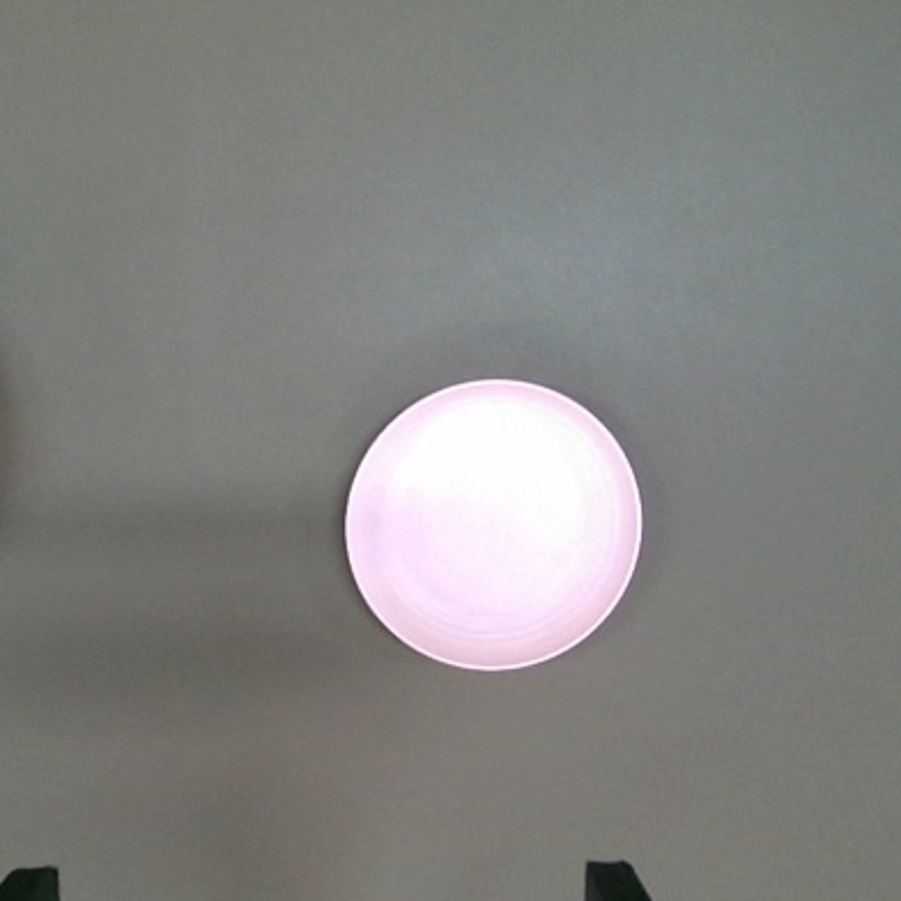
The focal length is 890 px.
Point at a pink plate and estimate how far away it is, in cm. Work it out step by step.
Pixel: (493, 506)
Opposite edges: (389, 628), (595, 422)
Size in pixels = sqrt((595 - 389)**2 + (628 - 422)**2) = 291 px
Physical size ~ 19.6 cm
Depth = focal length * physical size / size in pixels = 890 * 19.6 / 291 = 59.9 cm
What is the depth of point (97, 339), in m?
0.604
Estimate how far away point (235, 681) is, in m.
0.652
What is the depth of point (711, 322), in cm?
58.7
